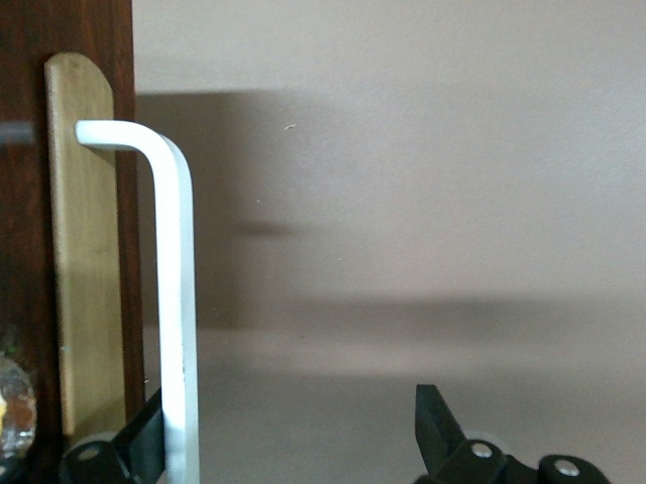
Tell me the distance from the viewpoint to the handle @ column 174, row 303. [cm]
~11.7 cm.

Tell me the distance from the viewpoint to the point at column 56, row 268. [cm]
~12.1 cm.

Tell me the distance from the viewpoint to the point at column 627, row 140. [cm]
~25.1 cm.

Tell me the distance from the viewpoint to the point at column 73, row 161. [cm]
~12.2 cm.

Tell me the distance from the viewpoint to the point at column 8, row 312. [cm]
~10.9 cm.

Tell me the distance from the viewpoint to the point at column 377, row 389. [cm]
~27.7 cm.

